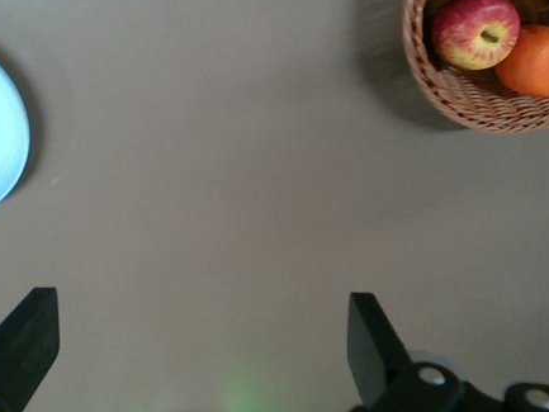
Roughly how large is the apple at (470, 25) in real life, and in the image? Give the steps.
True size ~ 7.3 cm
Edges: (446, 1), (504, 59)
Size in the image = sqrt((504 - 446)**2 + (59 - 1)**2) = 82 px
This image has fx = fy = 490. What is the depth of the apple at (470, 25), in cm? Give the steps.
Distance = focal length * true size / size in the image = 490 * 7.3 / 82 = 43.6 cm
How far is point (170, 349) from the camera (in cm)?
61.4
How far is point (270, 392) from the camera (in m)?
0.65
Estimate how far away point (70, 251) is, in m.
0.56
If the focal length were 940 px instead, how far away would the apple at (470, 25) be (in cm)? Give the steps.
Distance = focal length * true size / size in the image = 940 * 7.3 / 82 = 83.7 cm
